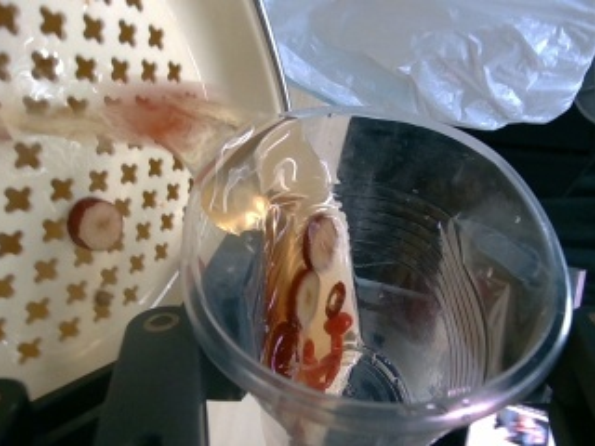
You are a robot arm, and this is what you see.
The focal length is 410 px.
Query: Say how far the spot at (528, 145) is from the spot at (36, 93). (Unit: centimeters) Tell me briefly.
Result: Close to 164.2 cm.
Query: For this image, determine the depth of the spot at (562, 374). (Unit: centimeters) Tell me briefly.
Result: Approximately 6.7 cm.
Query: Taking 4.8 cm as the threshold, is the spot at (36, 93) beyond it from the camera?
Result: yes
